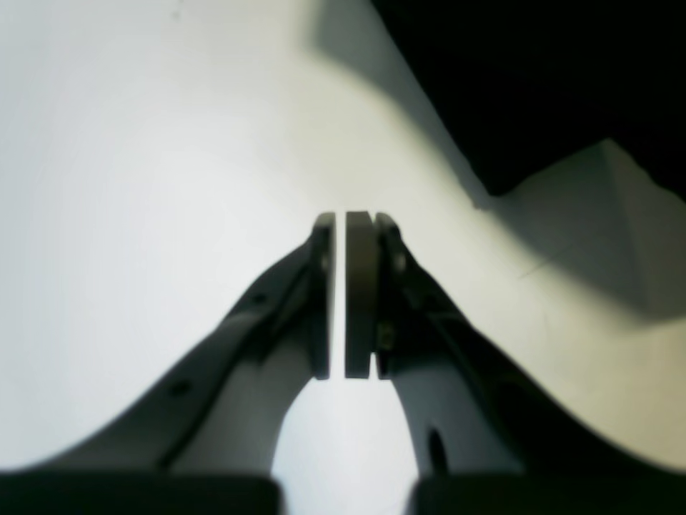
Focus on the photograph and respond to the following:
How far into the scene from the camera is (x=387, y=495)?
0.473ft

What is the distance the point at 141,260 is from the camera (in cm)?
17.8

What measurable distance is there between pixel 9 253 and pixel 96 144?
6.7 centimetres

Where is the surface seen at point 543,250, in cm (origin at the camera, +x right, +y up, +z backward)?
(7.9, 0.3, -15.2)

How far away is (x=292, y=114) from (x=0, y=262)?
15.9 cm

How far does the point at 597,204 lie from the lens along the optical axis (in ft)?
0.50

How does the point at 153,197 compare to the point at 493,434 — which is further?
the point at 153,197

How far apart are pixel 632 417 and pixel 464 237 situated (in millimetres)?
89

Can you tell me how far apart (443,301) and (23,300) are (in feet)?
0.66

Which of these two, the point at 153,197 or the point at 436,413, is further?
the point at 153,197

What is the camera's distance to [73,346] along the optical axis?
0.18 metres

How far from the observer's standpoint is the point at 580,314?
5.73 inches

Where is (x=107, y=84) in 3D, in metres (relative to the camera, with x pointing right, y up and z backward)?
(-0.118, 0.087, -0.198)

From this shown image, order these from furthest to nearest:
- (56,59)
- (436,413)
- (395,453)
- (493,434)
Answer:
(56,59), (395,453), (436,413), (493,434)

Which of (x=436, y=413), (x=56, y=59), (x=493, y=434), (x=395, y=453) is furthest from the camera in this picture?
(x=56, y=59)

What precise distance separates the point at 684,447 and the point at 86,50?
31.6 cm

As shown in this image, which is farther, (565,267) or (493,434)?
(565,267)

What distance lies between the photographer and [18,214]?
0.632 feet

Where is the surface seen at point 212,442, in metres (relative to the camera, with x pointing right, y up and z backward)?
(-0.019, -0.027, -0.058)

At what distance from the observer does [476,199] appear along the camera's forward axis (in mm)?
159

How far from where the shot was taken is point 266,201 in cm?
17.3

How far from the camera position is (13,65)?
0.21 metres

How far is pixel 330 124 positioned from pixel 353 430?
12.9cm
